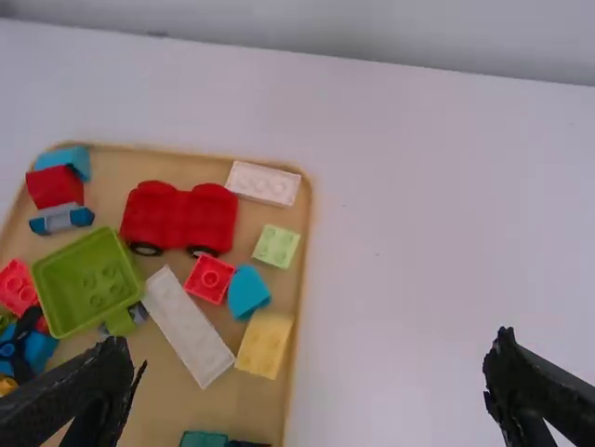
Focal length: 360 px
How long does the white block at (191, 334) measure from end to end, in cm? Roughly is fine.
It measures roughly 10 cm.

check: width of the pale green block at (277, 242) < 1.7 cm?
Nope.

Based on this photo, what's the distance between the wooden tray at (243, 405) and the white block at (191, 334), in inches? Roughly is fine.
Around 3 in.

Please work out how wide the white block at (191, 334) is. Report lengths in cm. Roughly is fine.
3 cm wide.

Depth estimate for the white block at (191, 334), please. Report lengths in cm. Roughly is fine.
28 cm from the camera.

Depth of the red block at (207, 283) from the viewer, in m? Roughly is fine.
It's roughly 0.29 m from the lens.

